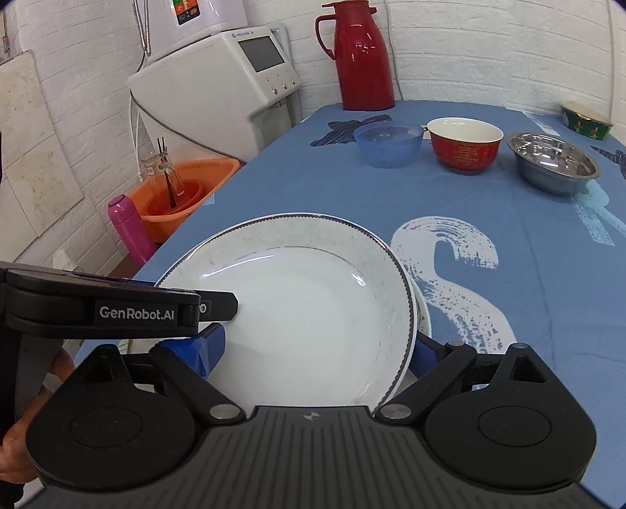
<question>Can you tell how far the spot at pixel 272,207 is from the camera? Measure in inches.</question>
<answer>14.1 in</answer>
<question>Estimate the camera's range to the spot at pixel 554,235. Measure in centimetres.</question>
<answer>22.5 cm</answer>
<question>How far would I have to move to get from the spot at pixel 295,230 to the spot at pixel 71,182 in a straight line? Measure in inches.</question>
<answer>32.9 in</answer>
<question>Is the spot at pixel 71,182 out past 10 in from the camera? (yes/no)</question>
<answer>yes</answer>
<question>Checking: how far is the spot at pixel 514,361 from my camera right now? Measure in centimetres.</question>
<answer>7.0 cm</answer>
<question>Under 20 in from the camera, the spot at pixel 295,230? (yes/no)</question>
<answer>yes</answer>
